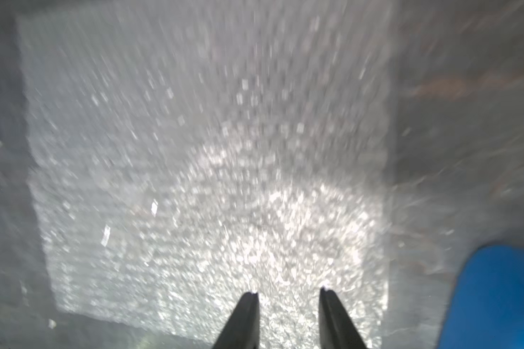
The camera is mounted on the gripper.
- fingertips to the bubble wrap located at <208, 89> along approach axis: 11.5 cm.
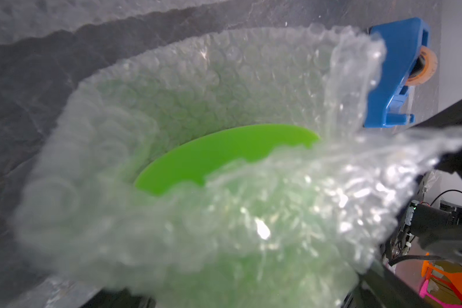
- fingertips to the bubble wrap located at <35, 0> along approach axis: 2.5 cm.
